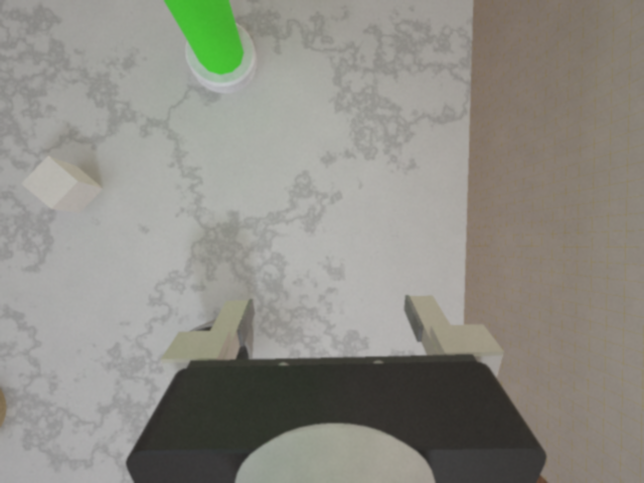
[request] What is the distance between the camera and the cube seen at (61, 185) (millimeters)? Roughly is fine.
[reply] About 334 mm.
[request] Depth to the spot at pixel (8, 273), please. Answer in millimeters. Roughly is fine.
[reply] Estimated at 369 mm.
[request] Estimate the distance that separates the cube seen at (61, 185) and the spot at pixel (8, 273). Answer in millimeters. Roughly is fine.
[reply] It's about 150 mm.
[request] does the spot at pixel (619, 310) sit further than 200 mm away from the lens
[reply] Yep.
